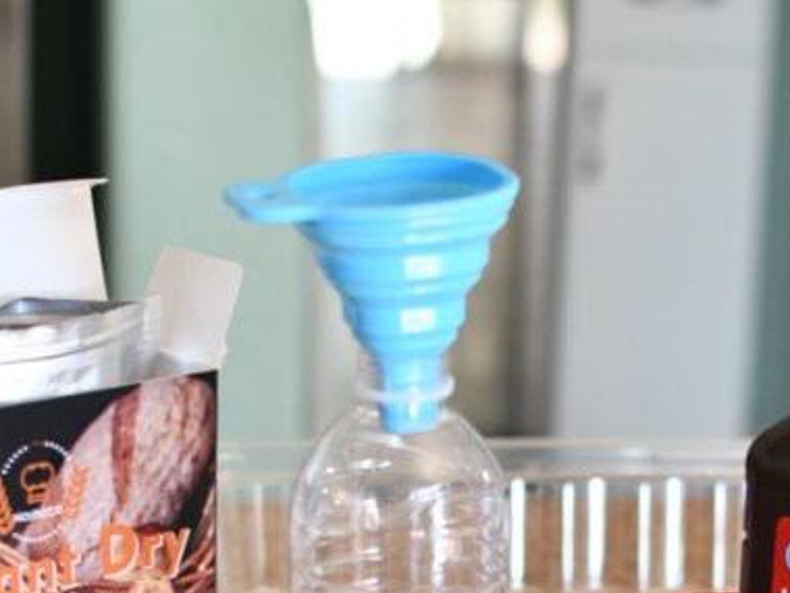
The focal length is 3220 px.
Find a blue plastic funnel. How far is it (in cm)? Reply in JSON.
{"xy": [396, 254], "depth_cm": 87.8}
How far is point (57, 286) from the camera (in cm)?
100.3
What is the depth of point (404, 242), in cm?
87.5
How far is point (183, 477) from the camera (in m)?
0.987
